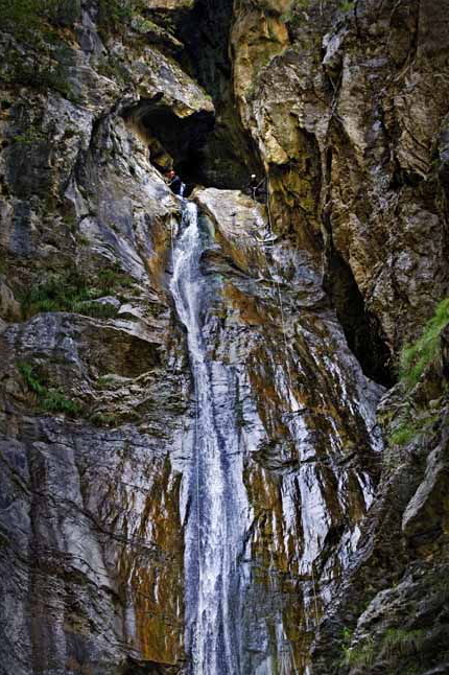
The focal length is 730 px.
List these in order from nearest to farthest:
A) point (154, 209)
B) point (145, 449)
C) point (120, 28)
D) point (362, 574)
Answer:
point (362, 574)
point (145, 449)
point (154, 209)
point (120, 28)

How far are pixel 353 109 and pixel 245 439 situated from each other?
7920mm

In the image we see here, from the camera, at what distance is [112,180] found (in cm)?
2225

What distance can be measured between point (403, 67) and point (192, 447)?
9.35 m

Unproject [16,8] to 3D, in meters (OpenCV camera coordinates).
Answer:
(-6.28, -9.89, 21.98)

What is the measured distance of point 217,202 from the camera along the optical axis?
25069mm

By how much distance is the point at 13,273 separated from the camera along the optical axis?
57.8 ft

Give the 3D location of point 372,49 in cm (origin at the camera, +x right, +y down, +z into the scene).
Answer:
(342, -667, 1692)

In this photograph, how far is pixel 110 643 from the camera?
41.3 ft

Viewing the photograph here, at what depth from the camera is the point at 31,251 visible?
59.5ft

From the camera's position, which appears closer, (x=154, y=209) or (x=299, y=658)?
(x=299, y=658)

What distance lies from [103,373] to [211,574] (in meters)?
5.16

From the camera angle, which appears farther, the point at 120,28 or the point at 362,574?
the point at 120,28

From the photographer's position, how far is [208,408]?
16529 mm

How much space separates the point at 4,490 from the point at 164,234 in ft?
36.4

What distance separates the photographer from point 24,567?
41.4ft

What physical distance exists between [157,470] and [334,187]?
7515 millimetres

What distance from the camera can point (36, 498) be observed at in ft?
44.0

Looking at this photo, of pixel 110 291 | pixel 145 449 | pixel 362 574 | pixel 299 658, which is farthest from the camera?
pixel 110 291

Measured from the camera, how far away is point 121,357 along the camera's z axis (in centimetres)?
1684

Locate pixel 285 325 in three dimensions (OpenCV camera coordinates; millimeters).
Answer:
(1607, -316, 19189)

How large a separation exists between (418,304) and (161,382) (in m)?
6.40
